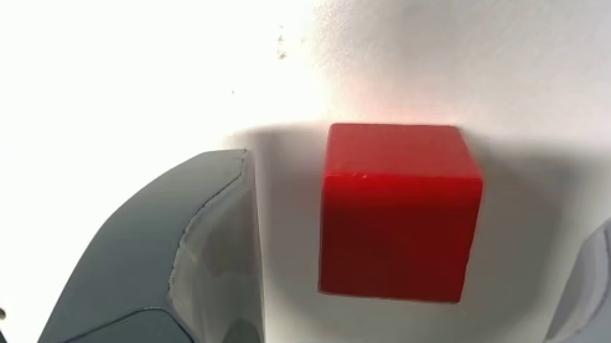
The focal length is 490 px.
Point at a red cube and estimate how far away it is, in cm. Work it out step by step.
Pixel: (402, 185)
Edge pixels: (322, 208), (476, 216)
Size in pixels = sqrt((476 - 322)^2 + (216 - 208)^2) = 154 px
Actual size ≈ 3.7 cm
Depth = focal length * actual size / size in pixels = 490 * 3.7 / 154 = 11.8 cm
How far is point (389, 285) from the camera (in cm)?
12.9
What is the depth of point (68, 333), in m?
0.075
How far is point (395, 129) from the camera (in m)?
0.151
